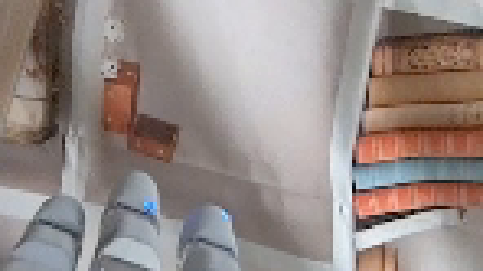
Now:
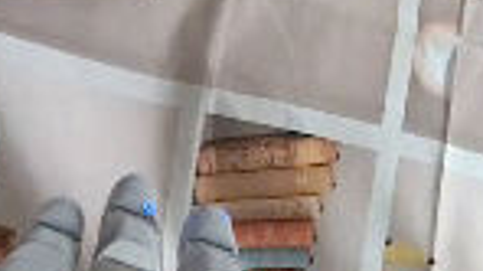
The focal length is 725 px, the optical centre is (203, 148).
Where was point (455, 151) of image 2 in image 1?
out of view
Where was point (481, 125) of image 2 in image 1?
out of view
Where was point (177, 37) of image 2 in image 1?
out of view
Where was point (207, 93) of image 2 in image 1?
out of view
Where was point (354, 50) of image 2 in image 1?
out of view
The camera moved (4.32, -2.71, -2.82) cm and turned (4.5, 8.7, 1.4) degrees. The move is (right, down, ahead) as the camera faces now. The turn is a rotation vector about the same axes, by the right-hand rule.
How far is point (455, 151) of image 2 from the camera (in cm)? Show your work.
Match in image 1: out of view, so can't triangulate
Depth by eye: about 57.5 cm
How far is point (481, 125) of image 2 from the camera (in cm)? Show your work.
Match in image 1: out of view, so can't triangulate
Depth by eye: about 58.3 cm
